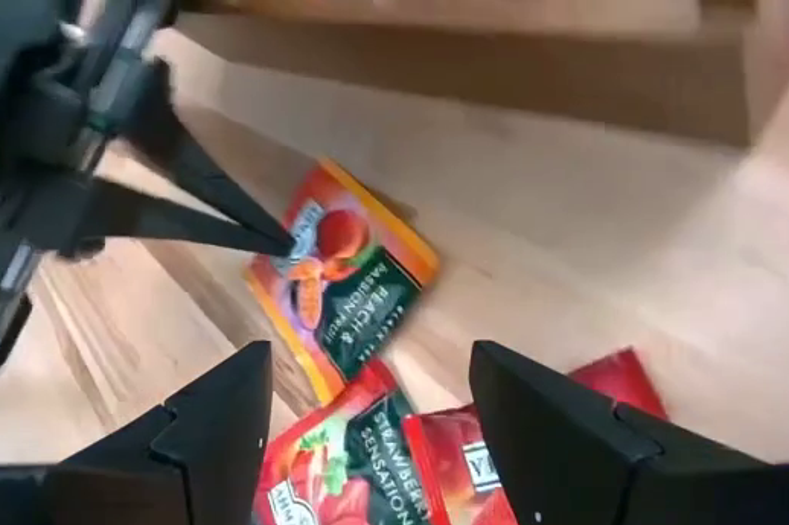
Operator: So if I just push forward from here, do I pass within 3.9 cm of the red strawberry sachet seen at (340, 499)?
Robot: No.
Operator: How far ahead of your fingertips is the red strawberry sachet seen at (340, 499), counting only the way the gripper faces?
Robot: 2.7 cm.
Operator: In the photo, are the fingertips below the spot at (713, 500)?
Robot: No.
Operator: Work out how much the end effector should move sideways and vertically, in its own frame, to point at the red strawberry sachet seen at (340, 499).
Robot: Left by 0.8 cm, down by 6.7 cm.
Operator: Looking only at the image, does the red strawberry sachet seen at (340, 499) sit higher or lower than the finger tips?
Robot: Lower.
